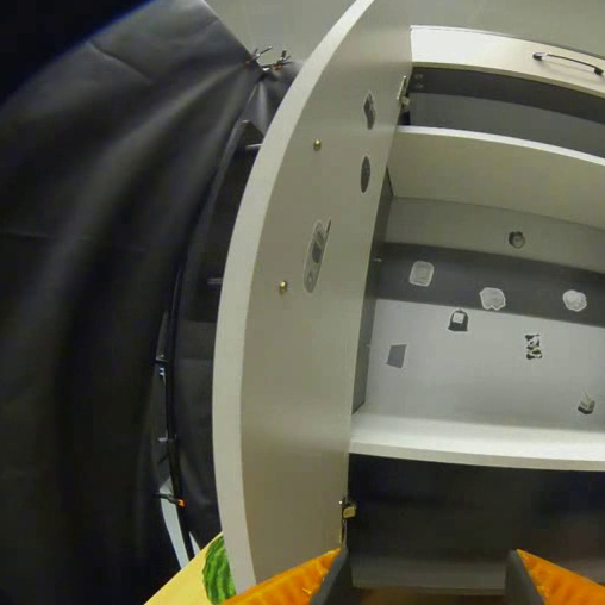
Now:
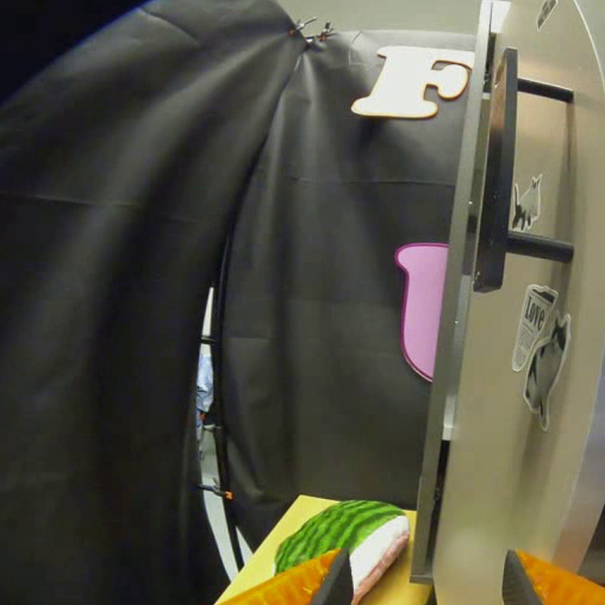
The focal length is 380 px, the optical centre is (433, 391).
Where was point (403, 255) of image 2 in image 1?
hidden
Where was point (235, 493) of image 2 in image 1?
[186, 501]
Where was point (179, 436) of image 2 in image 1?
[134, 447]
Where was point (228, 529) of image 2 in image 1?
[182, 534]
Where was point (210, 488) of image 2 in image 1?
[165, 496]
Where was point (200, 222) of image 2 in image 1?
[154, 254]
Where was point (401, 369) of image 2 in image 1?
hidden
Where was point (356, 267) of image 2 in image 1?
hidden
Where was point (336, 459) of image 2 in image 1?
hidden
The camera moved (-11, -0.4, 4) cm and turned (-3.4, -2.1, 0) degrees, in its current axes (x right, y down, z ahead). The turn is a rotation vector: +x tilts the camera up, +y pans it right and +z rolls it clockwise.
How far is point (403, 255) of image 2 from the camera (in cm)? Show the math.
Match in image 1: hidden, so can't triangulate
Depth ≈ 64.2 cm
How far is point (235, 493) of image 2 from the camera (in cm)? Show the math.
Match in image 1: (186, 501)
Lens distortion: too large to triangulate
Depth ≈ 63.9 cm
